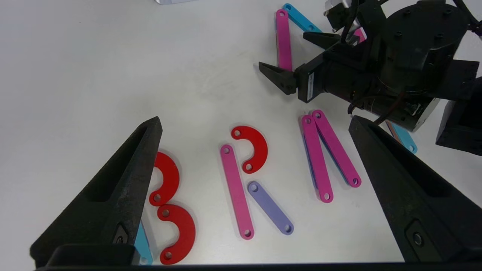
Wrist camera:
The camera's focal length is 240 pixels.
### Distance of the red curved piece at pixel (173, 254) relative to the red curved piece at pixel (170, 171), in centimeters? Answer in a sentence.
The Euclidean distance from the red curved piece at pixel (170, 171) to the red curved piece at pixel (173, 254) measures 10.1 centimetres.

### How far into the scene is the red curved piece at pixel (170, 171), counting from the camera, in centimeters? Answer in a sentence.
The red curved piece at pixel (170, 171) lies at roughly 31.4 centimetres from the camera.

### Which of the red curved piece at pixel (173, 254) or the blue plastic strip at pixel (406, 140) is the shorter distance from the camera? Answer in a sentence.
From the camera's viewpoint, the closer of the red curved piece at pixel (173, 254) and the blue plastic strip at pixel (406, 140) is the red curved piece.

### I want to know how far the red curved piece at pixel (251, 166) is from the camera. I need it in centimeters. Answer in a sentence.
Looking through the camera, the red curved piece at pixel (251, 166) is about 34.3 centimetres away.

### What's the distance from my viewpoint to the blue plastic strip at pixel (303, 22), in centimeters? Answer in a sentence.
Seen from the camera, the blue plastic strip at pixel (303, 22) lies at a depth of 40.6 centimetres.

